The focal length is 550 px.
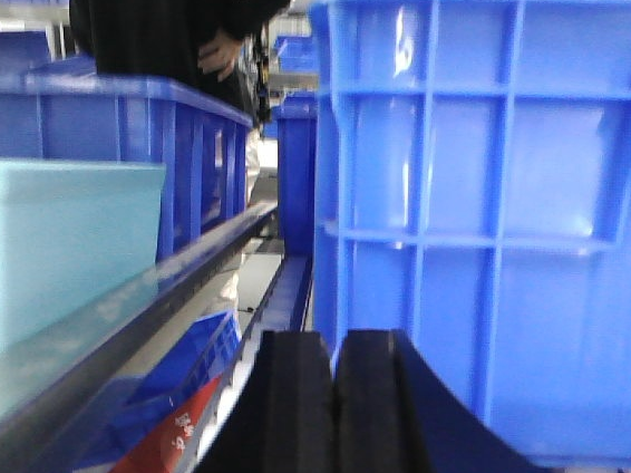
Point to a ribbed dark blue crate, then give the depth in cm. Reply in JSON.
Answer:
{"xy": [475, 212], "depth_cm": 20.4}

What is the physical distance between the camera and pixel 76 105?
45.9 centimetres

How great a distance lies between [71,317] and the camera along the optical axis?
1.104 ft

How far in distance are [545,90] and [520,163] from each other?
1.04 inches

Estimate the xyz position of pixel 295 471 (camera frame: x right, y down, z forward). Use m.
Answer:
(-0.003, 0.031, 0.074)

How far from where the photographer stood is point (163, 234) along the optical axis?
1.624 feet

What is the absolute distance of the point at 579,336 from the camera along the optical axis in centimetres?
21.8

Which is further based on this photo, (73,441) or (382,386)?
(73,441)

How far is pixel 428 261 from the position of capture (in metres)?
0.21

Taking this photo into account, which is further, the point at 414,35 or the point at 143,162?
the point at 143,162

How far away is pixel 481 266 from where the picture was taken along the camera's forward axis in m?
0.21

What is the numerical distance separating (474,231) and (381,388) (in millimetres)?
126

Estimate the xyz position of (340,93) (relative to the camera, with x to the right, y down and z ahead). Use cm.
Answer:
(0.9, -5.0, 19.1)

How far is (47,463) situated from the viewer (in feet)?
0.83

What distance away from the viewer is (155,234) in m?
0.47

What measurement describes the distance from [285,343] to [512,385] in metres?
0.15

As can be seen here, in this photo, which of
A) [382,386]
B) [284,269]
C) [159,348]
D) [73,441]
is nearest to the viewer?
[382,386]

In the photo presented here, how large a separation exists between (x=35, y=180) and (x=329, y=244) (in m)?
0.15
